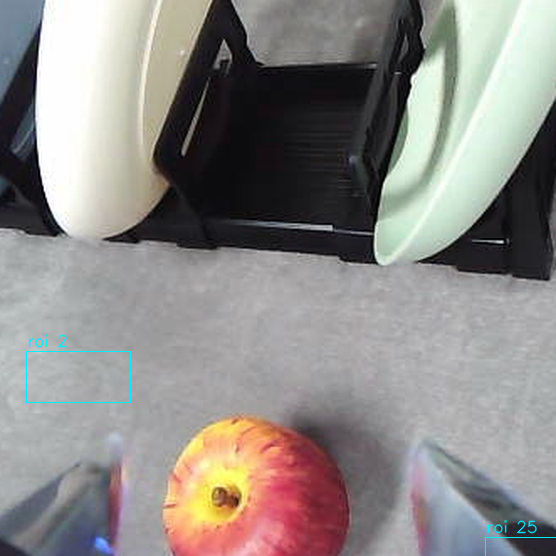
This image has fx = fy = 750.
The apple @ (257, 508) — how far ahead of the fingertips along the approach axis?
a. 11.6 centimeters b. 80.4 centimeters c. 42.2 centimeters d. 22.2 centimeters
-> a.
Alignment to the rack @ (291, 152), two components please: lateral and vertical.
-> 1.3 centimeters right, 0.5 centimeters up
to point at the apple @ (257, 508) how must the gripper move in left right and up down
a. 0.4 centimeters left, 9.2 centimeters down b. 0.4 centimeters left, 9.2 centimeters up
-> a.
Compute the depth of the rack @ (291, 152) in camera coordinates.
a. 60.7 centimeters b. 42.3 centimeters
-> b.
